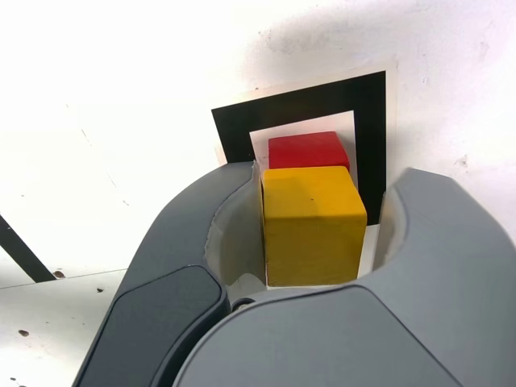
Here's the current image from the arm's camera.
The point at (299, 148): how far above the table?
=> Its height is 1.7 cm.
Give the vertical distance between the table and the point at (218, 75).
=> It's 0.0 cm up.
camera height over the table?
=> It's 17.6 cm up.
